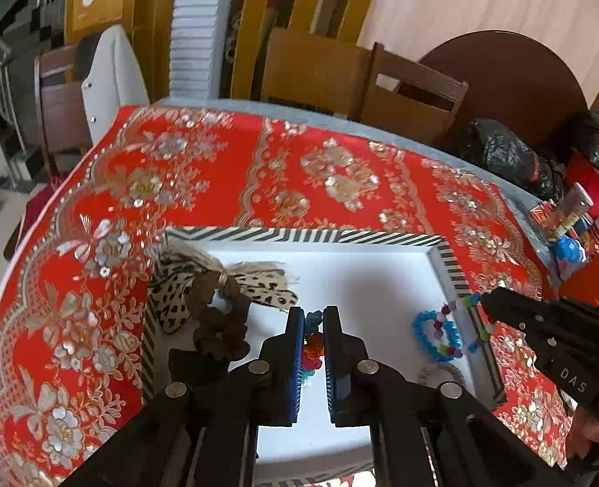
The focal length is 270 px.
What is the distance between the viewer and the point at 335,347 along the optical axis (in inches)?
3.56

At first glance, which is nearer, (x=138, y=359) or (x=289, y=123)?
(x=138, y=359)

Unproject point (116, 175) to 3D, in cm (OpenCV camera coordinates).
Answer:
(-26.8, -9.8, 31.7)

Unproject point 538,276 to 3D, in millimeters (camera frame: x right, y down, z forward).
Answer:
(465, 65, 367)

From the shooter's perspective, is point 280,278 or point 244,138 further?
point 244,138

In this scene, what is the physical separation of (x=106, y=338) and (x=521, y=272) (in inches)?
24.20

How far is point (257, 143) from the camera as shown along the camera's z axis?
1.370 feet

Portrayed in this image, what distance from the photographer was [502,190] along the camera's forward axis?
0.566 m

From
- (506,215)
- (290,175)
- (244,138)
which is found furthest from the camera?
(506,215)

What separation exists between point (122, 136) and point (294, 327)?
472mm

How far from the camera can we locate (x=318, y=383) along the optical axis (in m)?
0.212

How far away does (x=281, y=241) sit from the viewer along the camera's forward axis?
27.6 cm

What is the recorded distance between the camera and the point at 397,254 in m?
0.322

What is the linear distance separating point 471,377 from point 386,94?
2.788 ft

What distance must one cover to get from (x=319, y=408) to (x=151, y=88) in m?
1.177

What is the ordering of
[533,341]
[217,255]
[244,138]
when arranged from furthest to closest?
[244,138], [217,255], [533,341]

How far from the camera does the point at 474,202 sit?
466 millimetres

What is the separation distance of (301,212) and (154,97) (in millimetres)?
996

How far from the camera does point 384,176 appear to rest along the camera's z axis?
437mm

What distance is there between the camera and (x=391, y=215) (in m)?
0.375

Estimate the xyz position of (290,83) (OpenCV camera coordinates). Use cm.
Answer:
(-4.0, -56.7, 83.8)

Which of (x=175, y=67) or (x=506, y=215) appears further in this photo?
(x=175, y=67)

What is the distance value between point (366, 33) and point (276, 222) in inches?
38.24
